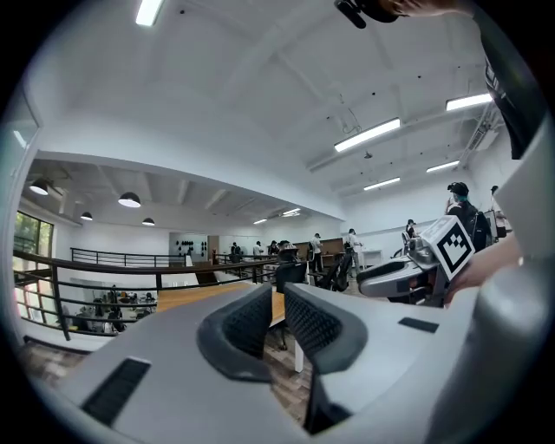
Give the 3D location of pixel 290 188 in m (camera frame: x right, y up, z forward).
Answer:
(0.308, 0.731, 2.950)

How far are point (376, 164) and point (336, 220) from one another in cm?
257.4

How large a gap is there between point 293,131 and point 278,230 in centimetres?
449.6

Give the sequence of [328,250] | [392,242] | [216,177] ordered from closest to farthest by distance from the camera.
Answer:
[216,177] → [392,242] → [328,250]

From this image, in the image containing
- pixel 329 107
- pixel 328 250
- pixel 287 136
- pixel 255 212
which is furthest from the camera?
pixel 255 212

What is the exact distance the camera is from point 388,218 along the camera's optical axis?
4.073 m

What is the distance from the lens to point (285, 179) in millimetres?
2902

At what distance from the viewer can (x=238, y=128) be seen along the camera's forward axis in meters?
2.197

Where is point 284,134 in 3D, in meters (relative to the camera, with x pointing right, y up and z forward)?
(0.169, 1.982, 2.709)

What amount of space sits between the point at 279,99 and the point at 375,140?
2.292m

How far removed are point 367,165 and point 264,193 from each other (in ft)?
11.709

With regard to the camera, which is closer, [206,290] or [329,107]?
[206,290]

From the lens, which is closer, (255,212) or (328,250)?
(328,250)

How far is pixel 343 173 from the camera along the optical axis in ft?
13.060

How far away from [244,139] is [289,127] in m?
1.024

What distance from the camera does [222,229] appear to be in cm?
599.8

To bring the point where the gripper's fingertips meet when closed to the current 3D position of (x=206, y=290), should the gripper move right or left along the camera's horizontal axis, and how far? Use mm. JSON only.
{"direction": "left", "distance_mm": 740}

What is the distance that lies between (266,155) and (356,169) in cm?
308.6

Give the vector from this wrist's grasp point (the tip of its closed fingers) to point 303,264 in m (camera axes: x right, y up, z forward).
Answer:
(0.311, -0.477, 1.409)

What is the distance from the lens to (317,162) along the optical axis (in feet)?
11.453

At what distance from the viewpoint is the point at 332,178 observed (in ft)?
14.045

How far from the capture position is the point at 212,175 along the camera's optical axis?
1681 mm

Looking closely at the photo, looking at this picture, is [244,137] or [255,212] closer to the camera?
[244,137]

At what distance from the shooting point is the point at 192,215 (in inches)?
216.95

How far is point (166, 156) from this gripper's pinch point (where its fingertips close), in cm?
200.4

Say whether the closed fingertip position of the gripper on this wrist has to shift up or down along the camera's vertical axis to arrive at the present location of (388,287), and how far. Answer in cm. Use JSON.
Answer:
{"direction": "down", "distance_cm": 3.9}

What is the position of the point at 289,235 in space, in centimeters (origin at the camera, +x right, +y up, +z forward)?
(56.0, -73.2, 624.1)
